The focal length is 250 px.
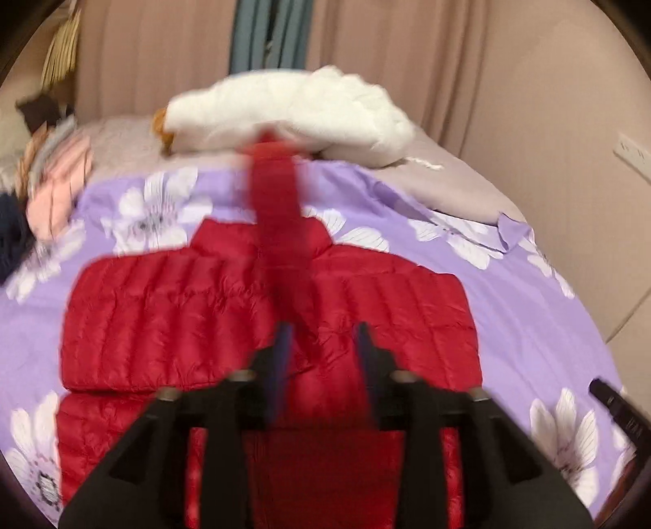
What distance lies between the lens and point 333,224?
38.6 centimetres

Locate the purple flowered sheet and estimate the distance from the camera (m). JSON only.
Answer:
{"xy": [529, 309], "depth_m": 0.295}

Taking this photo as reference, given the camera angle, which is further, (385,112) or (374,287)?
(385,112)

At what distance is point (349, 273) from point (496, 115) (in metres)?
1.255

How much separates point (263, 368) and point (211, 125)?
0.501 meters

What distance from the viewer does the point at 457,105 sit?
98.6 centimetres

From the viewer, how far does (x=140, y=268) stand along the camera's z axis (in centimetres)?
24.1

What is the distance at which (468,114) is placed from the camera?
3.333 feet

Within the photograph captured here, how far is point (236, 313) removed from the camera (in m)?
0.222

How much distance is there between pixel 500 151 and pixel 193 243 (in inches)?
50.47

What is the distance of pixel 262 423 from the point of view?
0.205ft

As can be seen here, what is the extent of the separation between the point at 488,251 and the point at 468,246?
0.174 ft

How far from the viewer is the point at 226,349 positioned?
193mm

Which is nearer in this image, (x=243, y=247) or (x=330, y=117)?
(x=243, y=247)

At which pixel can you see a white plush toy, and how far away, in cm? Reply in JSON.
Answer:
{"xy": [293, 110], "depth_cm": 39.9}

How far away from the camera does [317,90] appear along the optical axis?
40.4 centimetres

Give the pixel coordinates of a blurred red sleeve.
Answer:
[276,204]

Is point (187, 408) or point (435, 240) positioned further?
point (435, 240)

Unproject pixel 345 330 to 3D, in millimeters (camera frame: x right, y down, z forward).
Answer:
(17, 54, 213)

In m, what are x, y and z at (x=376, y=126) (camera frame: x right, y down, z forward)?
(0.098, -0.270, 0.419)
